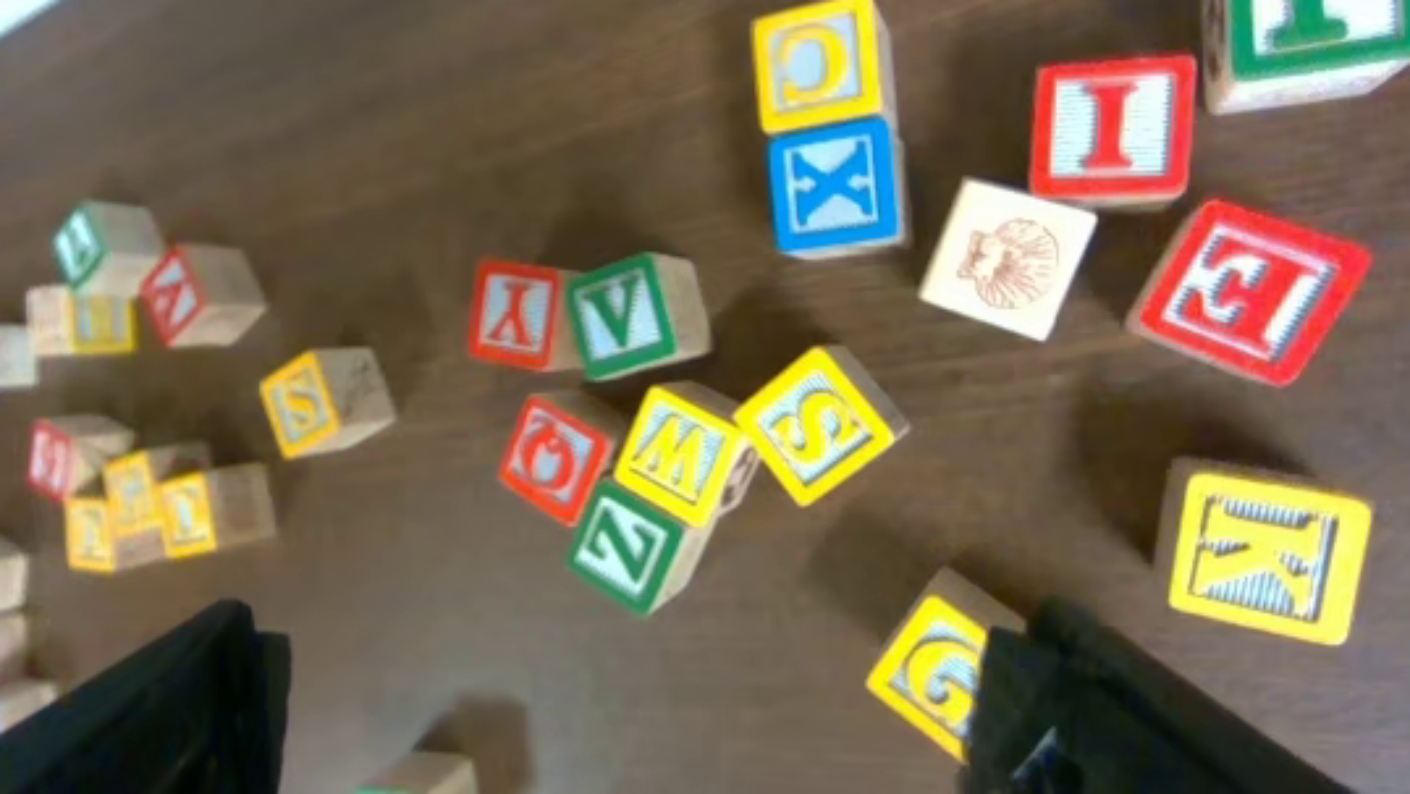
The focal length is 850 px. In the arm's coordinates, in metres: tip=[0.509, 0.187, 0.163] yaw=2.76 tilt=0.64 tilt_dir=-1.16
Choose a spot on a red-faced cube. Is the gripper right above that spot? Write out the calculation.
Red-faced cube: at (1256, 279)
Where the gripper would land: (843, 482)
Error right in the image ≈ 0.084 m
Error up in the image ≈ 0.049 m
Image right, in the arm's axes = (cos(yaw), sin(yaw)) = (cos(2.76), sin(2.76)) = (-0.928, 0.372)
Image up, in the arm's axes = (-sin(yaw), cos(yaw)) = (-0.372, -0.928)
Move = error right × image right + error up × image up = 0.084 × (-0.928, 0.372) + 0.049 × (-0.372, -0.928) = (-0.096, -0.014) m
Target = tip + move = (0.509, 0.187) + (-0.096, -0.014) = (0.413, 0.173) m
Length of the move = √((-0.096)² + (-0.014)²) = 0.097 m
Lined up (within 0.02 m)? 0.097 ≥ 0.02, so no
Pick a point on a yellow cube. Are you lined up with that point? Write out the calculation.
Yellow cube: at (1261, 535)
Where the gripper would land: (843, 482)
Error right in the image ≈ 0.086 m
Error up in the image ≈ -0.004 m
Image right, in the arm's axes = (cos(yaw), sin(yaw)) = (cos(2.76), sin(2.76)) = (-0.928, 0.372)
Image up, in the arm's axes = (-sin(yaw), cos(yaw)) = (-0.372, -0.928)
Move = error right × image right + error up × image up = 0.086 × (-0.928, 0.372) + (-0.004) × (-0.372, -0.928) = (-0.078, 0.036) m
Target = tip + move = (0.509, 0.187) + (-0.078, 0.036) = (0.431, 0.223) m
Length of the move = √((-0.078)² + 0.036²) = 0.086 m
Lined up (within 0.02 m)? 0.086 ≥ 0.02, so no
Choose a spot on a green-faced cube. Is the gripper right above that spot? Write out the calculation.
Green-faced cube: at (1314, 11)
Where the gripper would land: (843, 482)
Error right in the image ≈ 0.094 m
Error up in the image ≈ 0.102 m
Image right, in the arm's axes = (cos(yaw), sin(yaw)) = (cos(2.76), sin(2.76)) = (-0.928, 0.372)
Image up, in the arm's axes = (-sin(yaw), cos(yaw)) = (-0.372, -0.928)
Move = error right × image right + error up × image up = 0.094 × (-0.928, 0.372) + 0.102 × (-0.372, -0.928) = (-0.125, -0.060) m
Target = tip + move = (0.509, 0.187) + (-0.125, -0.060) = (0.384, 0.127) m
Length of the move = √((-0.125)² + (-0.060)²) = 0.139 m
Lined up (within 0.02 m)? 0.139 ≥ 0.02, so no
